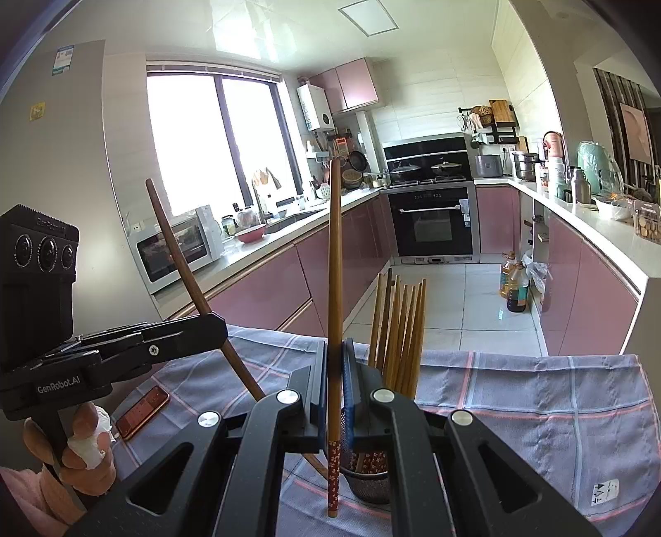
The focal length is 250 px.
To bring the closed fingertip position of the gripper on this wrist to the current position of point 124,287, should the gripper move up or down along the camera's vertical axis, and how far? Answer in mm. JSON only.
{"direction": "up", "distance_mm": 34}

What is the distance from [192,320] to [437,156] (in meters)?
2.586

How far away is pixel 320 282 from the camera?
1434 millimetres

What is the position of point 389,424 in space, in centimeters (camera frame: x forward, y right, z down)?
(7.0, 1.8, 4.3)

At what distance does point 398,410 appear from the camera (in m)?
0.071

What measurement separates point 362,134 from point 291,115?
84.9 cm

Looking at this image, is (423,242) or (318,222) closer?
(318,222)

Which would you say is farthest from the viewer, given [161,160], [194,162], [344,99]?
[344,99]

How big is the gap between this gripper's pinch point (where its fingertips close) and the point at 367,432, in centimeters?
6.3

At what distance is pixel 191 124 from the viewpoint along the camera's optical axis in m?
1.269

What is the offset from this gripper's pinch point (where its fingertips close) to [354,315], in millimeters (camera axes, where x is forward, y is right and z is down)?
(1733, 169, 181)

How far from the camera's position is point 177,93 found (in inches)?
43.73

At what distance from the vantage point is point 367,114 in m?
2.323

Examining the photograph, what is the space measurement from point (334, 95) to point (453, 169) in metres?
1.472

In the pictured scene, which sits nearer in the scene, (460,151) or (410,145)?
(460,151)

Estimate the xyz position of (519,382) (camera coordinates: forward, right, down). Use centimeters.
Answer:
(25.2, 25.0, 12.8)

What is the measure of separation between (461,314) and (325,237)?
1.032m

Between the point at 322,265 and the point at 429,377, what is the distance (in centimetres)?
116.6

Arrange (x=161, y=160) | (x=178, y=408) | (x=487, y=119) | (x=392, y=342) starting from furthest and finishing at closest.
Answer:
(x=487, y=119) > (x=161, y=160) > (x=178, y=408) > (x=392, y=342)

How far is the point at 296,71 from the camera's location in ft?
6.222

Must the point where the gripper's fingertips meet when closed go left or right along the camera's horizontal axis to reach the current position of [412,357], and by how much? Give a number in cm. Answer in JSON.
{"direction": "right", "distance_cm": 6.6}

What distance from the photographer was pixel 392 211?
225.7cm

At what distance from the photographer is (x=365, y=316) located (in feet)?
6.089

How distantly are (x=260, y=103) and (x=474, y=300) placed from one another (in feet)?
8.097

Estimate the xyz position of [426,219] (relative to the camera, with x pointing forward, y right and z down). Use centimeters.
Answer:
(215.0, 86.7, -60.9)

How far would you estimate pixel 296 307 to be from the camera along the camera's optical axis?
1243 millimetres
